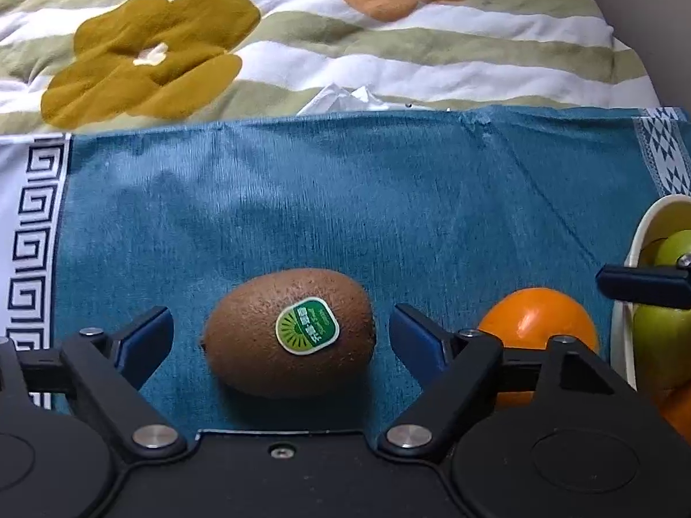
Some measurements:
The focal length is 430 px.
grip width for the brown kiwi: 6.5 cm
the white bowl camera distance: 17.8 cm
